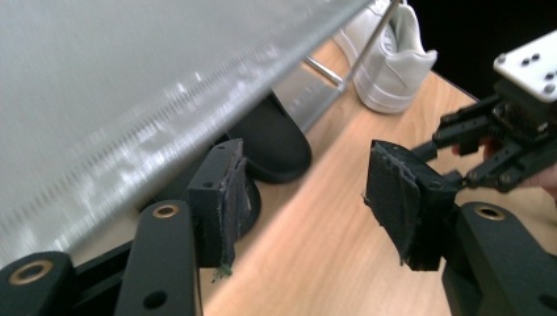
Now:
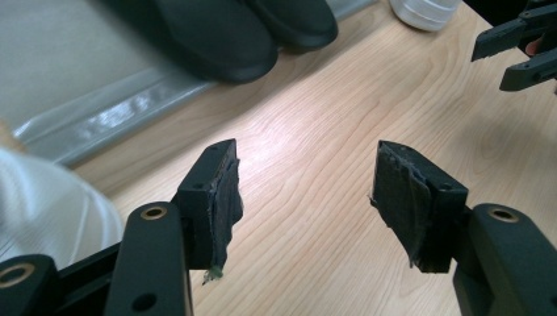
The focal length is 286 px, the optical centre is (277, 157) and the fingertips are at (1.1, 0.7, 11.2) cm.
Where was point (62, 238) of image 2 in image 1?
out of view
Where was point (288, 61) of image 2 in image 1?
[270, 187]
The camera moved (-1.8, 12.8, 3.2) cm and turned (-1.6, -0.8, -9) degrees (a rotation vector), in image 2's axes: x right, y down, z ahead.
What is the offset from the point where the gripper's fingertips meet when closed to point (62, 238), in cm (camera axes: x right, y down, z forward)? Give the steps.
In image 1: out of view, so can't triangulate
Depth by eye ≈ 12.9 cm
Right of the camera = (x - centre x) · depth / focal length = (62 - 277) · 12.9 / 286 = -9.7 cm
Down from the camera = (y - centre y) · depth / focal length = (238 - 157) · 12.9 / 286 = 3.7 cm
Offset = (right, down, depth) - fingertips = (-9.7, 3.7, 12.9) - (1.1, 0.7, 11.2) = (-10.8, 3.0, 1.7) cm
Between the fingers? no
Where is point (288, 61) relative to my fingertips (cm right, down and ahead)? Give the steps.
In image 1: (270, 187)
Lens distortion: small
Corrected for the turn = (270, 187) rotated by (1.6, 0.8, 9) degrees = (270, 178)
Parallax in y = 178 - 61 = 117 px
Pixels from centre = 178 - 157 = 21 px
Depth = (focal length · move down - pixels from centre · move ahead) / parallax = (286 · 12.8 - 21 · 3.2) / 117 = (3660.8 - 67.2) / 117 = 3593.6 / 117 = 30.7 cm
Right of the camera = (x - centre x) · depth / focal length = (288 - 277) · 30.7 / 286 = 1.2 cm
Down from the camera = (y - centre y) · depth / focal length = (61 - 157) · 30.7 / 286 = -10.3 cm
Offset = (right, down, depth) - fingertips = (1.2, -10.3, 30.7) - (1.1, 0.7, 11.2) = (0.1, -11.0, 19.5) cm
Between the fingers? no
